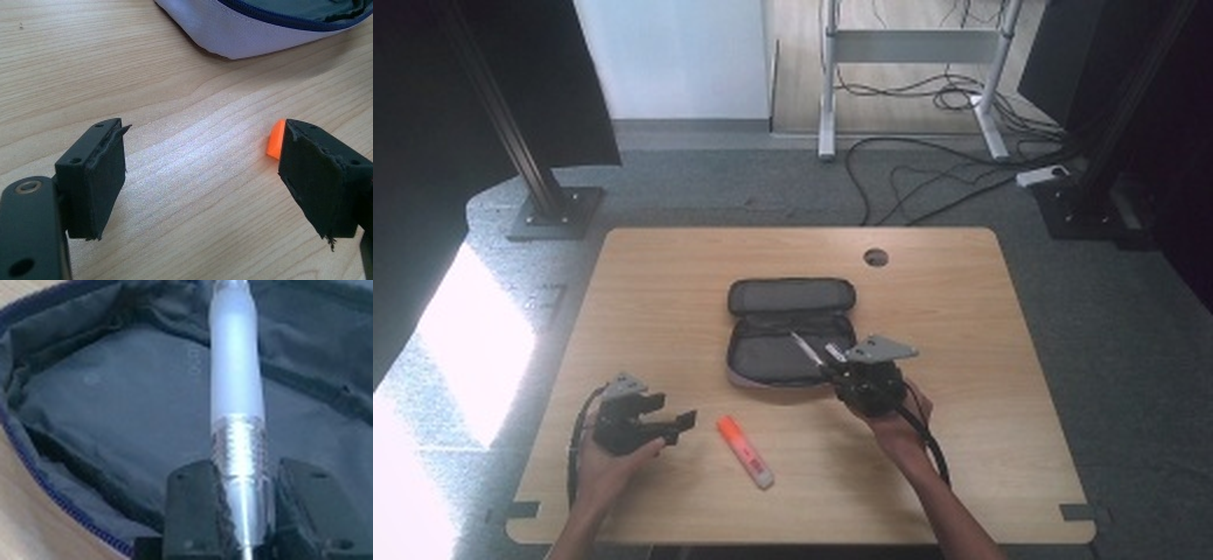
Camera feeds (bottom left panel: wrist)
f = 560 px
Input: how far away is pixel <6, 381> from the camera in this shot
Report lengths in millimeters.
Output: Approx. 230 millimeters
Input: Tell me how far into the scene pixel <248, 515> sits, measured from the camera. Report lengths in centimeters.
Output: Approx. 9 centimeters
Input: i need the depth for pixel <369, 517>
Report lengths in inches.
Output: Approx. 8 inches
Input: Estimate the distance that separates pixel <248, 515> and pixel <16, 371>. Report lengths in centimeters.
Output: Approx. 17 centimeters
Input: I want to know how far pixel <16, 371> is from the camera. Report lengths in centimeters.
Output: Approx. 24 centimeters
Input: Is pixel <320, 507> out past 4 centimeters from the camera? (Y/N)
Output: Y
